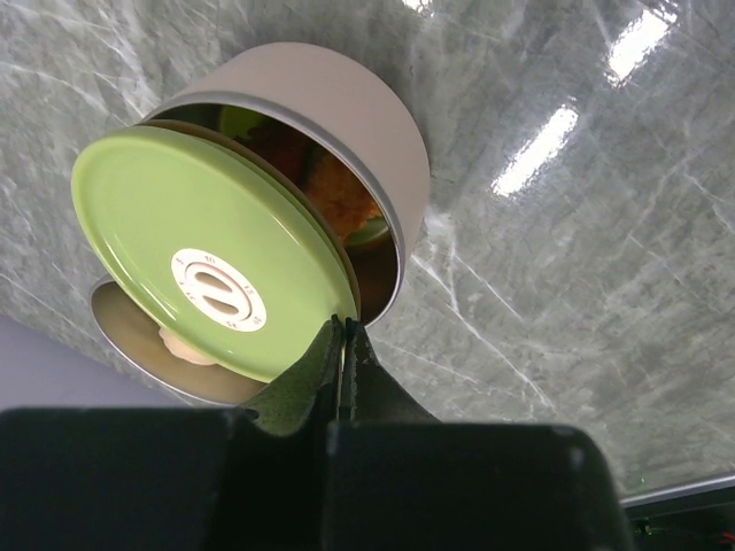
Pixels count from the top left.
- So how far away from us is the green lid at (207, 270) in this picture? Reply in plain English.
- Somewhere near 16 centimeters.
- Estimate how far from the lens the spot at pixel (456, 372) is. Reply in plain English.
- The depth is 31 centimeters.
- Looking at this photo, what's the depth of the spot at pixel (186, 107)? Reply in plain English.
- The camera is 14 centimeters from the spot at pixel (186, 107).
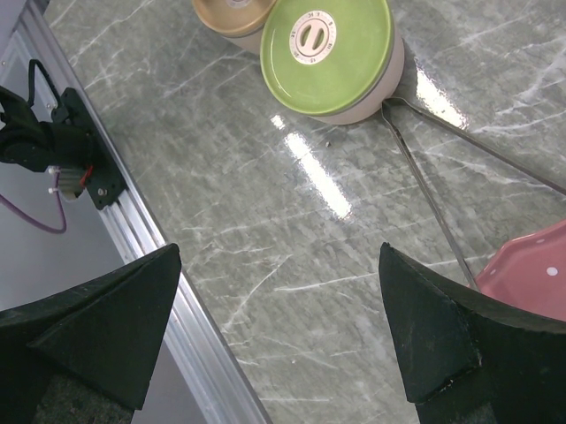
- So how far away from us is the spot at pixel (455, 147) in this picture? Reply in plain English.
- Somewhere near 31 centimeters.
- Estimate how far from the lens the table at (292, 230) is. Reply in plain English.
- The depth is 39 centimeters.
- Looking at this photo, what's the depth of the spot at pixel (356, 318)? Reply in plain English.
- The camera is 36 centimeters from the spot at pixel (356, 318).
